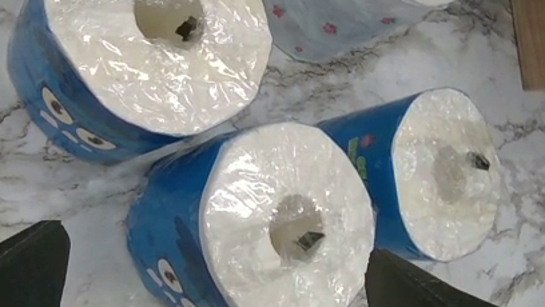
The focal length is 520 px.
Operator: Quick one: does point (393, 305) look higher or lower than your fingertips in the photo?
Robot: lower
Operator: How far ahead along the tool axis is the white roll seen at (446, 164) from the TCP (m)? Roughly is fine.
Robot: 0.15
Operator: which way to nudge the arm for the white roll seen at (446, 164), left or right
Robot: right
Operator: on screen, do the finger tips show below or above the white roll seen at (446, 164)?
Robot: below
